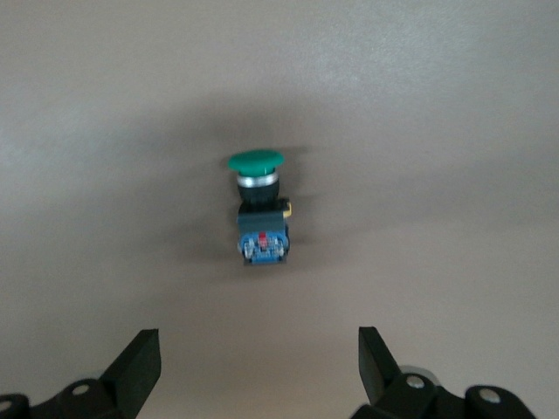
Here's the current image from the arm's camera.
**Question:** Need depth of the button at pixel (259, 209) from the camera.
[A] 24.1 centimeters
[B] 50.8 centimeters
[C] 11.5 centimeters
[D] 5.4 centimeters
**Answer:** A

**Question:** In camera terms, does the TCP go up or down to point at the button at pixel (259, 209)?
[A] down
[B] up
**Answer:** B

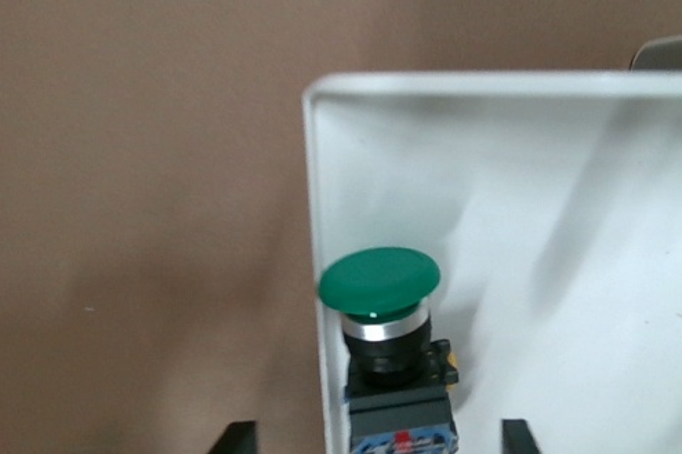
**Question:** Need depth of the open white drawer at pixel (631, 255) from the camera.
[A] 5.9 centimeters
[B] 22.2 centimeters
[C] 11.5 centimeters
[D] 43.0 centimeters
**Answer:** B

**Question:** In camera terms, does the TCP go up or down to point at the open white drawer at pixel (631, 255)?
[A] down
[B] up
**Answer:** B

